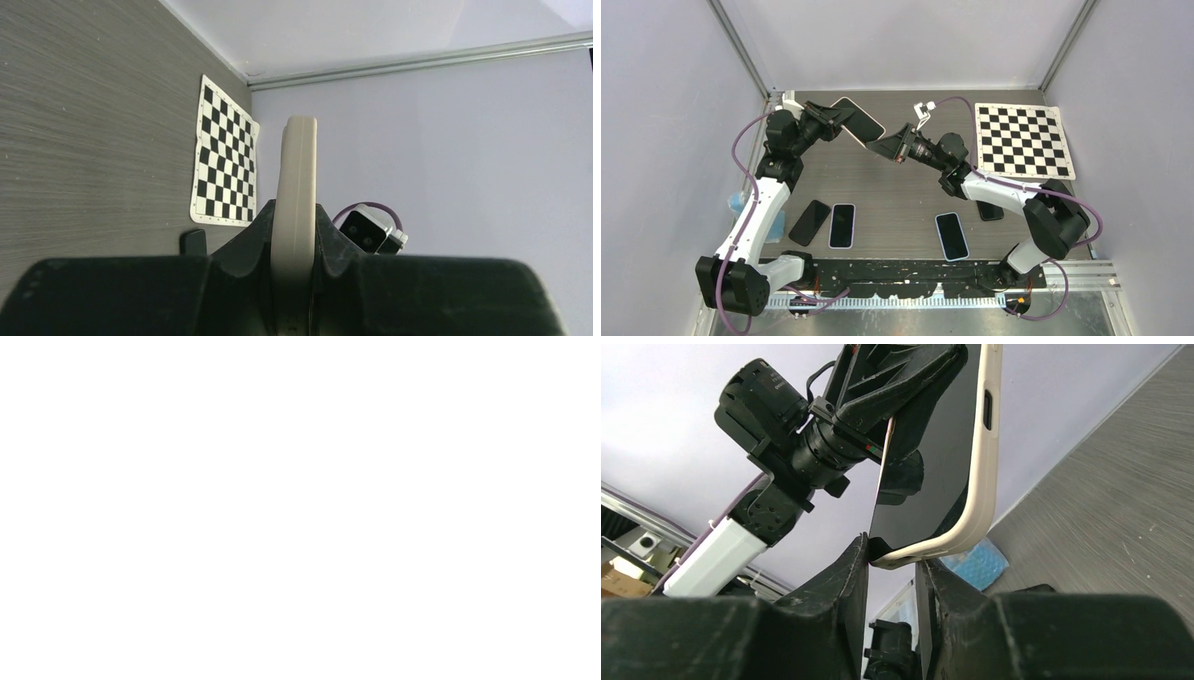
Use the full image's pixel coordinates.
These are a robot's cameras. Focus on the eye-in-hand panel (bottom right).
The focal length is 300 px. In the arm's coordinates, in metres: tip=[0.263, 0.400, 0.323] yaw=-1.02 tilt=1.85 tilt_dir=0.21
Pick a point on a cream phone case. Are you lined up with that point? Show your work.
Cream phone case: pixel (974, 494)
Where the gripper would land if lowered vertically: (893, 547)
Gap right in the picture ~ 0.051 m
Gap up in the picture ~ -0.038 m, ignoring height (the point only appears above the landing spot because of the viewpoint)
Picture right, in the arm's axes = (cos(yaw), sin(yaw)) = (cos(-1.02), sin(-1.02)) = (0.523, -0.852)
Picture up, in the arm's axes = (-sin(yaw), cos(yaw)) = (0.852, 0.523)
Move = gap right * picture right + gap up * picture up = 0.051 * (0.523, -0.852) + (-0.038) * (0.852, 0.523) = (-0.006, -0.063) m
Target = tip + move = (0.263, 0.400) + (-0.006, -0.063) = (0.257, 0.337) m
Length of the move = sqrt((-0.006)**2 + (-0.063)**2) = 0.063 m
Lined up (within 0.02 m)? 0.063 >= 0.02, so no
